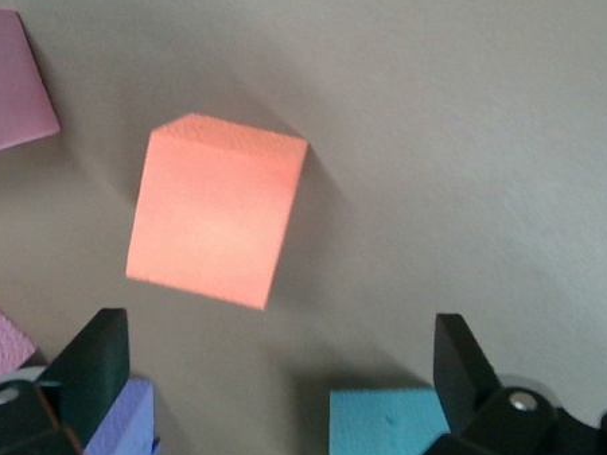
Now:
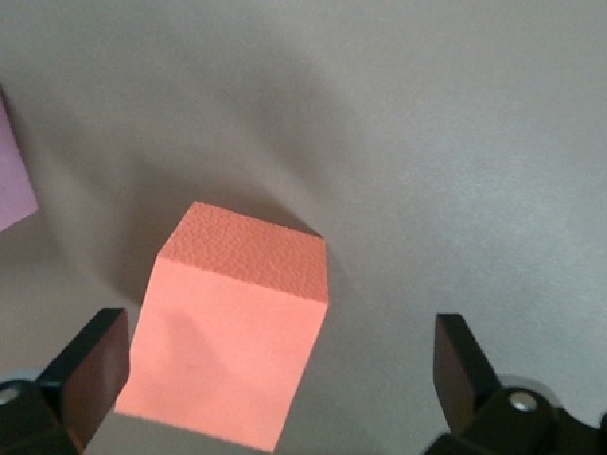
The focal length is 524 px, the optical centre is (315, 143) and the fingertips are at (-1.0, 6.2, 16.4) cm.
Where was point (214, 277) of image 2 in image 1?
[200, 146]
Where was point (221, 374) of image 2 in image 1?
[212, 237]
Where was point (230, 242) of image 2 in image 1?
[218, 133]
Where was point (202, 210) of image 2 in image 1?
[197, 117]
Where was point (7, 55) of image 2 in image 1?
out of view
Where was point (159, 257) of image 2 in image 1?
[153, 133]
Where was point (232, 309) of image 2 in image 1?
[217, 175]
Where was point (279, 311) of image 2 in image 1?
[257, 175]
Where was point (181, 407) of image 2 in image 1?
[181, 269]
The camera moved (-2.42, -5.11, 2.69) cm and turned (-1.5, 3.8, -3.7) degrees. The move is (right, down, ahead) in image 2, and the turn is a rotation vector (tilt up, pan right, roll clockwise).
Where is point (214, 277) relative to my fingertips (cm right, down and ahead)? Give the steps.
In image 1: (200, 146)
Lens distortion: small
Corrected for the turn = (200, 146) rotated by (1.5, -3.8, 3.7) degrees = (163, 124)
Parallax in y = 124 - 277 = -153 px
Pixels from centre = 124 - 143 = -19 px
Depth = (focal length · move down - pixels from centre · move ahead) / parallax = (524 · (-5.11) - (-19) · 2.69) / (-153) = (-2677.64 - (-51.11)) / (-153) = -2626.53 / (-153) = 17.2 cm
Right of the camera = (x - centre x) · depth / focal length = (214 - 315) · 17.2 / 524 = -3.3 cm
Down from the camera = (y - centre y) · depth / focal length = (277 - 143) · 17.2 / 524 = 4.4 cm
Offset = (right, down, depth) - fingertips = (-3.3, 4.4, 17.2) - (-1.0, 6.2, 16.4) = (-2.3, -1.8, 0.8) cm
Between the fingers? maybe
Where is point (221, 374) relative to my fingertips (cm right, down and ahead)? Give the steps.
In image 1: (212, 237)
Lens distortion: small
Corrected for the turn = (212, 237) rotated by (1.5, -3.8, 3.7) degrees = (170, 216)
Parallax in y = 216 - 374 = -158 px
Pixels from centre = 216 - 143 = 73 px
Depth = (focal length · move down - pixels from centre · move ahead) / parallax = (524 · (-5.11) - 73 · 2.69) / (-158) = (-2677.64 - 196.37) / (-158) = -2874.01 / (-158) = 18.2 cm
Right of the camera = (x - centre x) · depth / focal length = (221 - 315) · 18.2 / 524 = -3.3 cm
Down from the camera = (y - centre y) · depth / focal length = (374 - 143) · 18.2 / 524 = 8.0 cm
Offset = (right, down, depth) - fingertips = (-3.3, 8.0, 18.2) - (-1.0, 6.2, 16.4) = (-2.3, 1.8, 1.8) cm
Between the fingers? no
